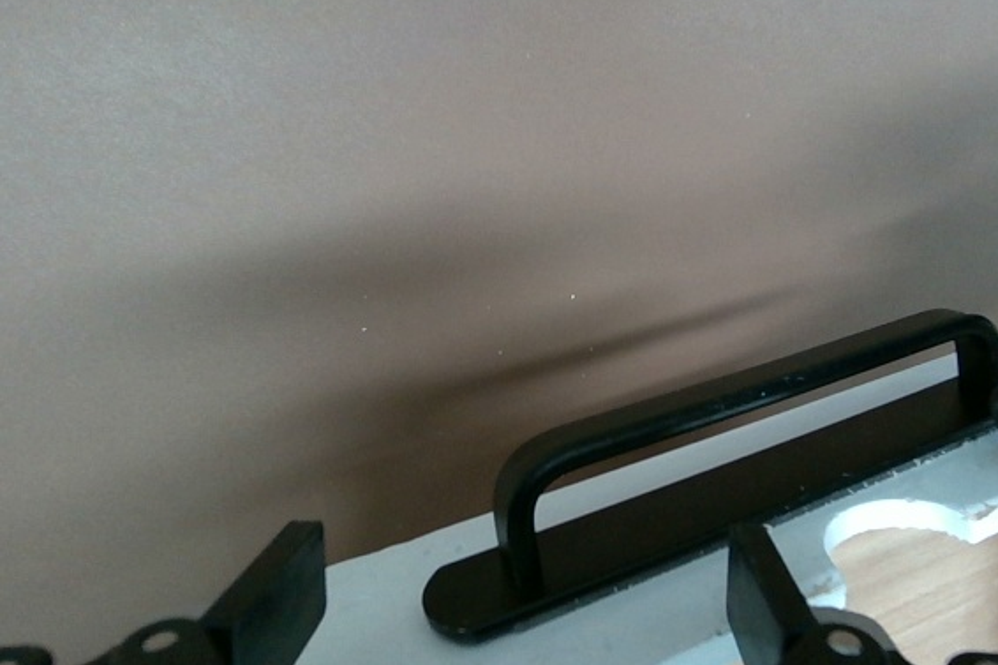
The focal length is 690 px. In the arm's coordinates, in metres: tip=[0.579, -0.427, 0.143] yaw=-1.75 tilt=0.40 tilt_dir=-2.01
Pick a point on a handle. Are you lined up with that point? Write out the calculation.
Handle: pixel (586, 441)
Going straight down, the gripper lands at: (506, 506)
Offset right in the picture ~ 0.024 m
Offset up in the picture ~ 0.013 m
Picture right, in the arm's axes = (cos(yaw), sin(yaw)) = (cos(-1.75), sin(-1.75)) = (-0.178, -0.984)
Picture up, in the arm's axes = (-sin(yaw), cos(yaw)) = (0.984, -0.178)
Move = offset right * picture right + offset up * picture up = 0.024 * (-0.178, -0.984) + 0.013 * (0.984, -0.178) = (0.009, -0.026) m
Goal = tip + move = (0.579, -0.427) + (0.009, -0.026) = (0.588, -0.453) m
Length of the move = sqrt(0.009**2 + (-0.026)**2) = 0.028 m
Lined up (within 0.02 m)? 0.028 >= 0.02, so no
